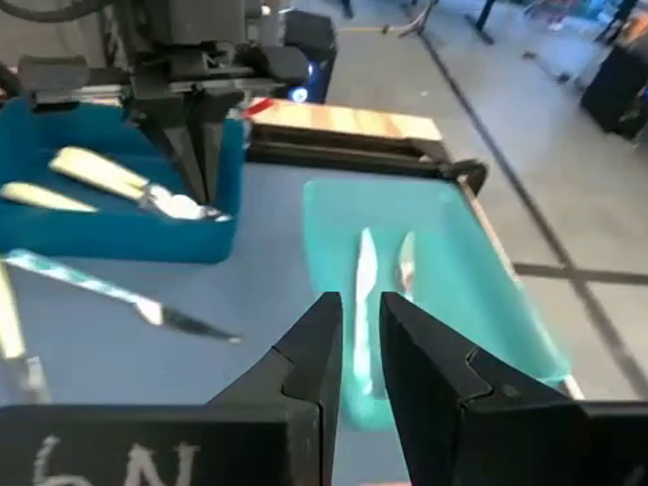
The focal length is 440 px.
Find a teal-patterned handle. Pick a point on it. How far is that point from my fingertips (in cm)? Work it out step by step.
Where the fingertips would meet: pixel (370, 315), depth ≈ 10.9 cm
Teal-patterned handle: pixel (23, 258), depth ≈ 40.8 cm
Forward = object depth - fingertip depth = 40.8 - 10.9 = 29.9 cm
Right of the fingertips ≈ -29.5 cm
Down from the fingertips ≈ -0.1 cm
Total distance = sqrt(forward^2 + right^2 + down^2) = sqrt(29.9^2 + (-29.5)^2 + (-0.1)^2) = 42.0 cm
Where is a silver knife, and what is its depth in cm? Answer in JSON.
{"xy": [367, 262], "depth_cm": 48.5}
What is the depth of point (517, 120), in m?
2.948
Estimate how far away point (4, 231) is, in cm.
38.8
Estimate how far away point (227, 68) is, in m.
0.298
